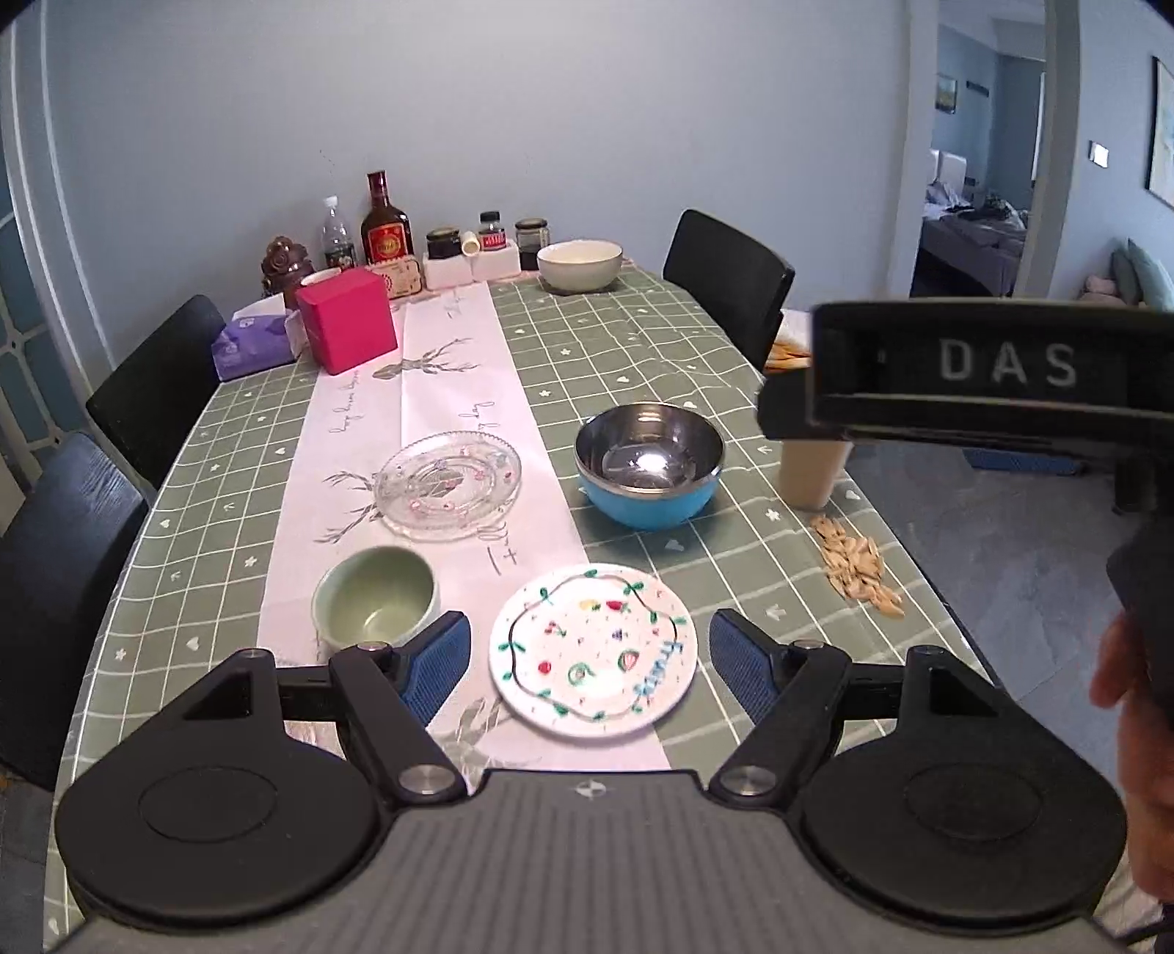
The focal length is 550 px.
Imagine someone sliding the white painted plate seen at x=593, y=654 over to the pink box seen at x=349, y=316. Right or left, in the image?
left
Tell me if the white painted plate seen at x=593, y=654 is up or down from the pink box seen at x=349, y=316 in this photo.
down
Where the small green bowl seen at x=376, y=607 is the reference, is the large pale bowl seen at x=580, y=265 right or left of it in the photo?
right
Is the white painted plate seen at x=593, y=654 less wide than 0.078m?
no
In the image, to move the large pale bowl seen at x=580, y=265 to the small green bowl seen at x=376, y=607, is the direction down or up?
down
